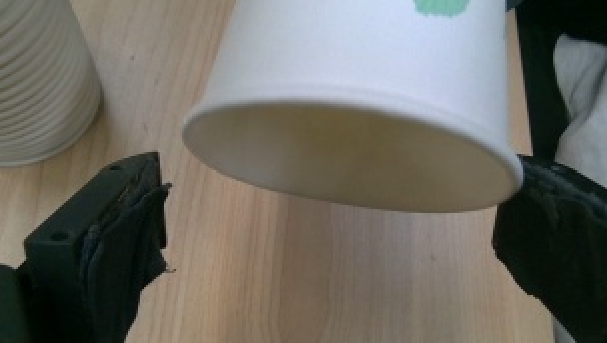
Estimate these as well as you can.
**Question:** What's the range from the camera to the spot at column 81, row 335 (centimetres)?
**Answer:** about 6.4 cm

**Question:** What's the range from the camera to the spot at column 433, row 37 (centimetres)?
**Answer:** about 6.7 cm

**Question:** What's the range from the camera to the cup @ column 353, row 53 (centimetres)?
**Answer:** about 6.1 cm

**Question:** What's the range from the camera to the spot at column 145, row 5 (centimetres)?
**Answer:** about 22.5 cm

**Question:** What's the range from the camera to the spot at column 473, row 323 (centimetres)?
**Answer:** about 20.8 cm

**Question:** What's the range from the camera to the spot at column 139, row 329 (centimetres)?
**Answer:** about 17.4 cm

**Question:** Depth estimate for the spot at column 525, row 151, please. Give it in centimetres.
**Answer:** about 24.9 cm

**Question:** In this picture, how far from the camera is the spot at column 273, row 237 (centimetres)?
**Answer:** about 20.0 cm

